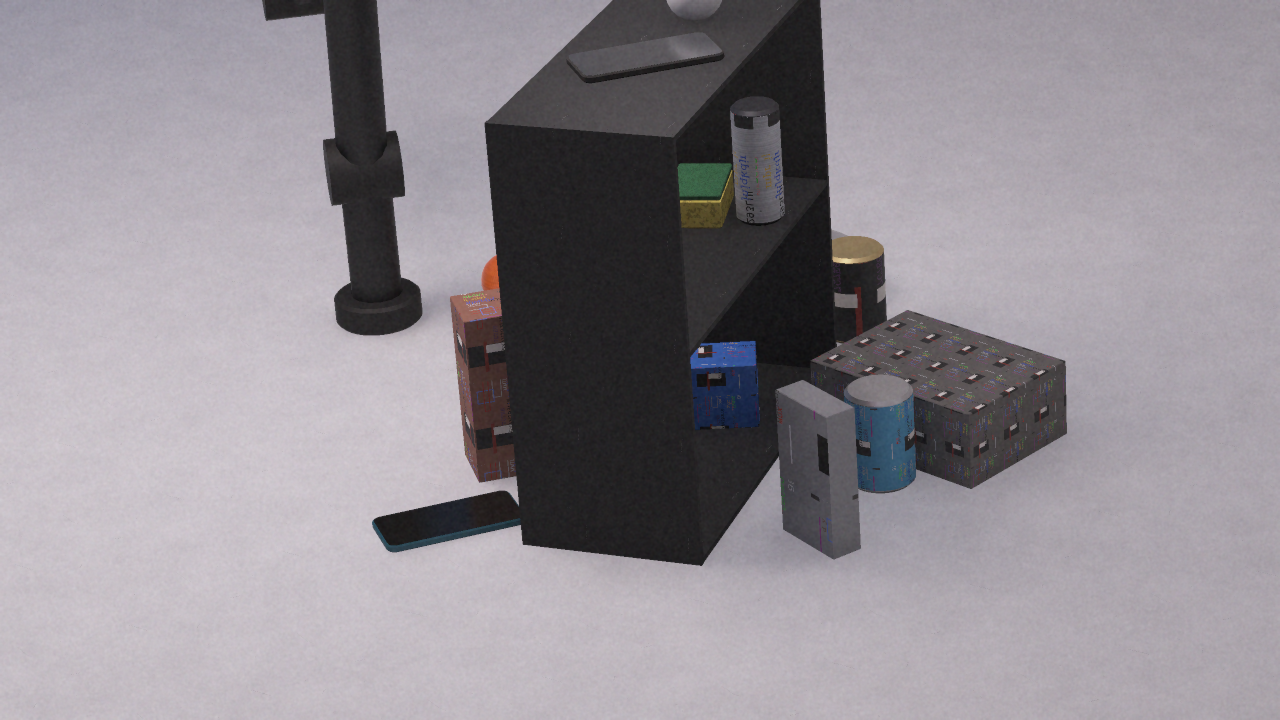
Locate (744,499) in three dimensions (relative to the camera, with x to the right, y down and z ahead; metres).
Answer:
(0.112, 0.150, 3.906)

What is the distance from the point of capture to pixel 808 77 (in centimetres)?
403.0

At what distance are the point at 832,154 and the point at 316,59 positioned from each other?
34.09 inches

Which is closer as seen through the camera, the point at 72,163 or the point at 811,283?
the point at 811,283

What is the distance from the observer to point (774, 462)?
157.20 inches

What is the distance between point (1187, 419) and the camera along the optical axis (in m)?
4.021

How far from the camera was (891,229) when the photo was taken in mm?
4549

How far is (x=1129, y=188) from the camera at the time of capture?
4.617m

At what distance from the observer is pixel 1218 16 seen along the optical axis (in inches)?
202.90

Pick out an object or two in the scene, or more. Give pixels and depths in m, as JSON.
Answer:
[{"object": "phone", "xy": [645, 57], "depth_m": 3.769}, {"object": "box", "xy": [483, 384], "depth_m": 3.948}]

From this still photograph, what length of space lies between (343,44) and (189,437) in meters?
0.483

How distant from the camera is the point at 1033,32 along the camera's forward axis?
16.879ft

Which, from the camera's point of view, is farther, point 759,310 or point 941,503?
point 759,310

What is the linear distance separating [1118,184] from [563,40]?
973 mm

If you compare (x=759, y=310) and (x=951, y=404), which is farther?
(x=759, y=310)

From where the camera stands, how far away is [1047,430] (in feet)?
13.056

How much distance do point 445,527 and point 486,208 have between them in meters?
0.891

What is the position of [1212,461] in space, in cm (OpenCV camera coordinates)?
(61.8, 11.0, 392.7)
